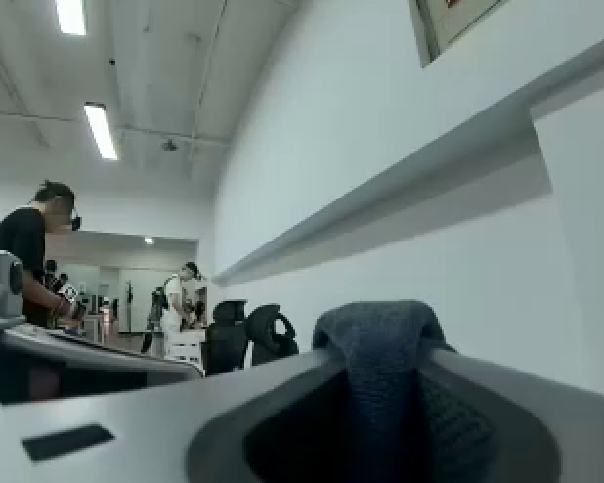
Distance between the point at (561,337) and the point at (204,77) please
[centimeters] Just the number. 302.4
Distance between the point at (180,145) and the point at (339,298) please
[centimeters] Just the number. 335.0
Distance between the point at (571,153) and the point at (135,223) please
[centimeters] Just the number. 505.0
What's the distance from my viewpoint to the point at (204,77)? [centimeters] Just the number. 249.8
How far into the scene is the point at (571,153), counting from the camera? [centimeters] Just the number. 32.2
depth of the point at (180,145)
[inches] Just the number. 146.6
